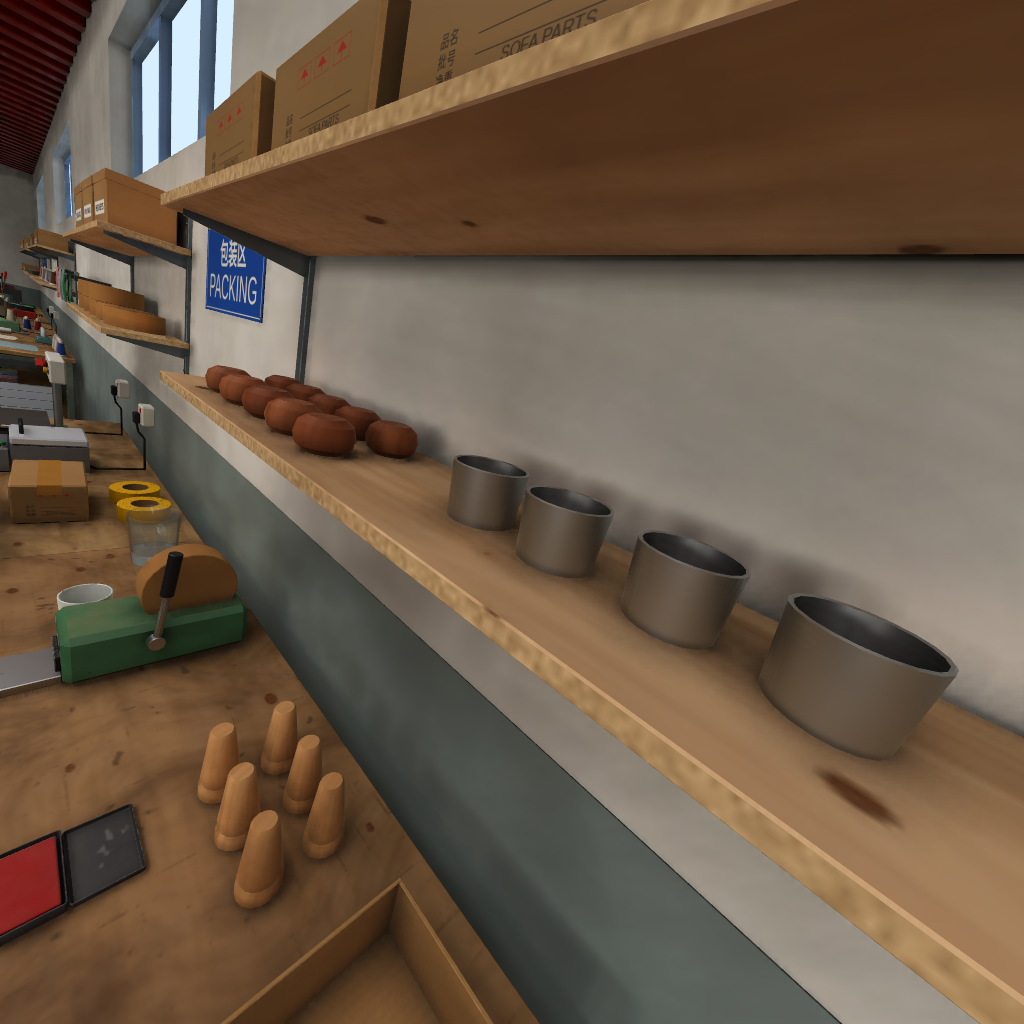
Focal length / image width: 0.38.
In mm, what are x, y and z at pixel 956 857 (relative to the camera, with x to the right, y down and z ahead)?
(177, 138, 170)

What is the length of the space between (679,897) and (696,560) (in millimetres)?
382

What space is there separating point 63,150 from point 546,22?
726.2 centimetres

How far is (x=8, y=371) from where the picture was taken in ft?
16.672

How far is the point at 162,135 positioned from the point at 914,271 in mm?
3019

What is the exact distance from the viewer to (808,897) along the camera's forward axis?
0.369 meters

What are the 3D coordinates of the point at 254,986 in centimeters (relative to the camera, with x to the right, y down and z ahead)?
(-29.6, 54.5, 49.2)

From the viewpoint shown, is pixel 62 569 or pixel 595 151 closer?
pixel 595 151

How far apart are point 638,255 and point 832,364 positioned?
8.43 inches

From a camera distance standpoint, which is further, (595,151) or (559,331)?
(559,331)

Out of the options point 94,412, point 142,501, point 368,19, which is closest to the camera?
point 368,19

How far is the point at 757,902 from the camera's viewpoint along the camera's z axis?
1.301ft

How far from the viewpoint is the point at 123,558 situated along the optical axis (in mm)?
1207

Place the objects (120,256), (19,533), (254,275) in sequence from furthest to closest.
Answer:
(120,256), (19,533), (254,275)

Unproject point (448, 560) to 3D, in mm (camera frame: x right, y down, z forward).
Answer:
(-48, 36, 321)

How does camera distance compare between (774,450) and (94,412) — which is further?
(94,412)

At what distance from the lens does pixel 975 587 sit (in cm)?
29.3

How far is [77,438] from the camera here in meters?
1.642

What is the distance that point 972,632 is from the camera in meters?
0.295

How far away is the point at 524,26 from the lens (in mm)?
265

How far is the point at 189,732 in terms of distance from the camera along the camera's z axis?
76.4 centimetres

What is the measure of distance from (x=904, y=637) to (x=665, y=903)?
40.8 cm

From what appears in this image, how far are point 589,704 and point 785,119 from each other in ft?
0.986
